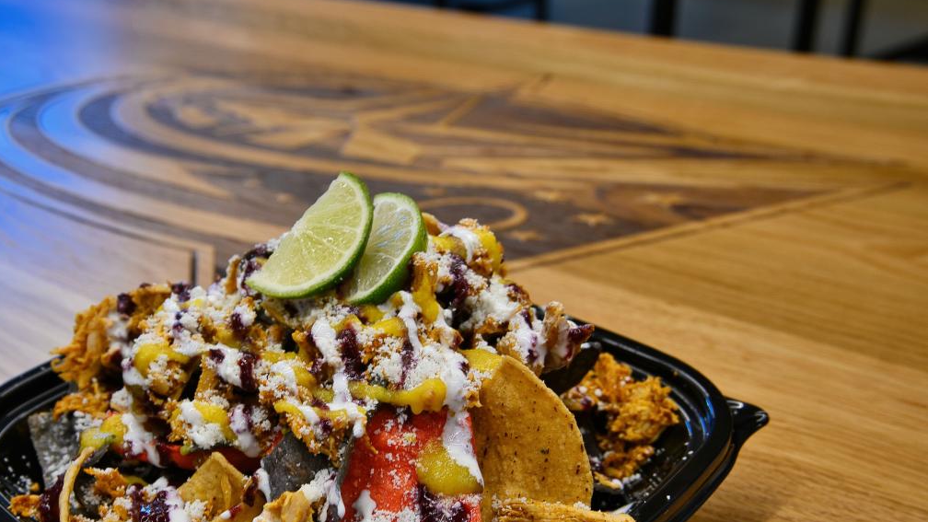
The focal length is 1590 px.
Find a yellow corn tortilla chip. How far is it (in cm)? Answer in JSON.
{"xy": [518, 471], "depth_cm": 42.0}
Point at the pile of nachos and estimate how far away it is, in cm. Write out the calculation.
Position in the image: (336, 447)
Edge pixels: (11, 502), (674, 420)
Size in pixels = √((674 - 11)² + (502 - 420)²) = 668 px
True size ≈ 17.4 cm
Depth = focal length · true size / size in pixels = 1590 · 17.4 / 668 = 41.4 cm
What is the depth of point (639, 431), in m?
0.452
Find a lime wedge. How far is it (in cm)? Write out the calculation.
Position in the image: (319, 243)
Edge pixels: (272, 296), (366, 188)
Size in pixels = √((366 - 272)² + (296 - 188)²) = 143 px
True size ≈ 4.0 cm
Depth = focal length · true size / size in pixels = 1590 · 4.0 / 143 = 44.5 cm
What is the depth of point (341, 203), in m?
0.446
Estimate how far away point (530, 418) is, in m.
0.418
